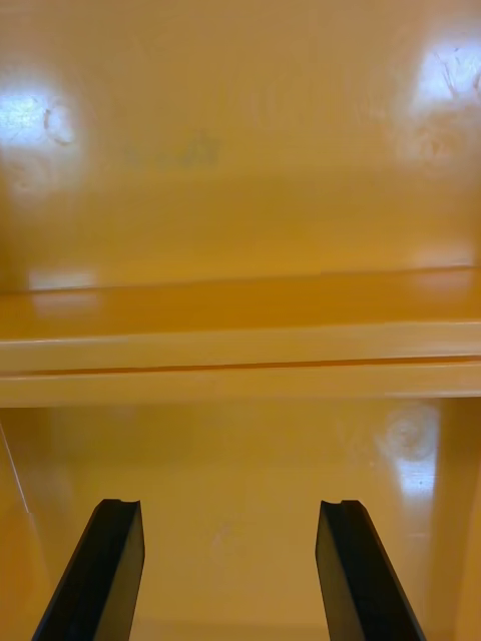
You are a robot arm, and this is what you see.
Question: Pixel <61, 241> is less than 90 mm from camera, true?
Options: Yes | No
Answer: No

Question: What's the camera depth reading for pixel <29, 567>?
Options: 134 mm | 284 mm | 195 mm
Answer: 284 mm

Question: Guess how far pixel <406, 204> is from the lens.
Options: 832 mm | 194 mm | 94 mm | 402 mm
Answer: 194 mm

